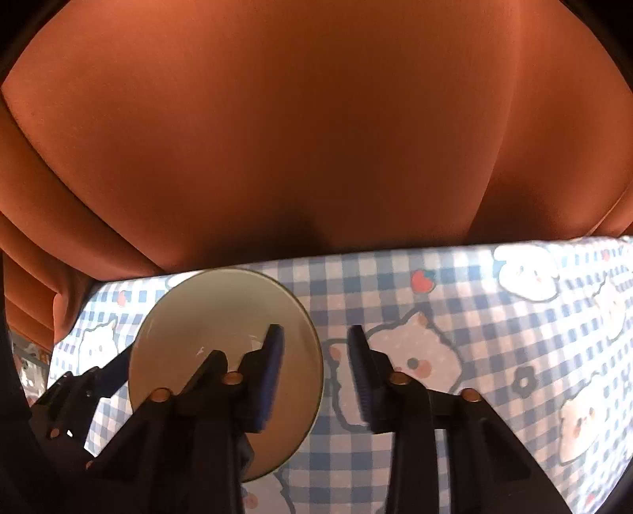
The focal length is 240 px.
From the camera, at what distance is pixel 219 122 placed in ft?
0.369

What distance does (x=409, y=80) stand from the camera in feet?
0.300

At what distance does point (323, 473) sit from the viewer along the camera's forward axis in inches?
5.02

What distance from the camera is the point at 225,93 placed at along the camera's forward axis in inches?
3.80

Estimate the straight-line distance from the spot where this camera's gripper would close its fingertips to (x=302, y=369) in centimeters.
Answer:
2.0

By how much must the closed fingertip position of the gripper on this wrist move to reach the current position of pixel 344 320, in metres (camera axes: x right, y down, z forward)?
(0.023, 0.003, 0.064)

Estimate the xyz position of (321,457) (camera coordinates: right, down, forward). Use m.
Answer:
(0.005, 0.132, 0.135)

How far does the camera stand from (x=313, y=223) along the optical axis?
196mm

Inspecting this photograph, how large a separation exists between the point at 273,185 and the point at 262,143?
0.035m

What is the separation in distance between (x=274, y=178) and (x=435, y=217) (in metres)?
0.136

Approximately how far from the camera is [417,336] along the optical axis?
0.577 feet

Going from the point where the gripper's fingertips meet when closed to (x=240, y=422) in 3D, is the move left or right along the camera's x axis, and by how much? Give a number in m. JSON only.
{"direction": "left", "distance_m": 0.025}

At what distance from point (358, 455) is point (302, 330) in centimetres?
10.6

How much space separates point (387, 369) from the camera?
0.085 metres

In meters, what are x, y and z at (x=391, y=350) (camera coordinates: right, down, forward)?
(0.059, 0.061, 0.173)

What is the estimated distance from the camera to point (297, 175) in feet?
0.501

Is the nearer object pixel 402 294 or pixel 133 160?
pixel 133 160

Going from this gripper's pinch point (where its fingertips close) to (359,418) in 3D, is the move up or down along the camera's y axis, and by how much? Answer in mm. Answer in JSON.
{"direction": "down", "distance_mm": 68}

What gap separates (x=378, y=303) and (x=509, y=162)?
16.1cm

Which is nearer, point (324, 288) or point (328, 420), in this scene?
point (328, 420)

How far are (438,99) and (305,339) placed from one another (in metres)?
0.152

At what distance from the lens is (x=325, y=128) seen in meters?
0.122

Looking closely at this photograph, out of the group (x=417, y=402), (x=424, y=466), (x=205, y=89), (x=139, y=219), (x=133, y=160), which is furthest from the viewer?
(x=139, y=219)

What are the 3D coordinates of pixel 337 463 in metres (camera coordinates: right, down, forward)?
(0.016, 0.135, 0.131)

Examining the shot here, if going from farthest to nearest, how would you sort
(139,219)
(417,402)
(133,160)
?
(139,219) → (133,160) → (417,402)

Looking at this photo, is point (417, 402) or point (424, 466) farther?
point (417, 402)

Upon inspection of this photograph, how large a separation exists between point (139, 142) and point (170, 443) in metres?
0.163
